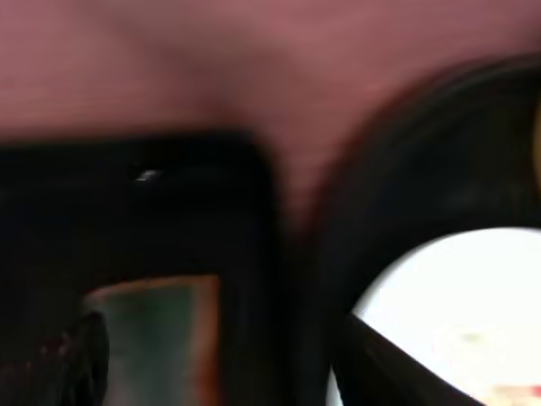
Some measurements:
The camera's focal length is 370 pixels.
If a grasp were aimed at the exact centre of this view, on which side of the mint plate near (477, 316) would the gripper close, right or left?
left
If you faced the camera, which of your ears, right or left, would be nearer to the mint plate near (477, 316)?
left
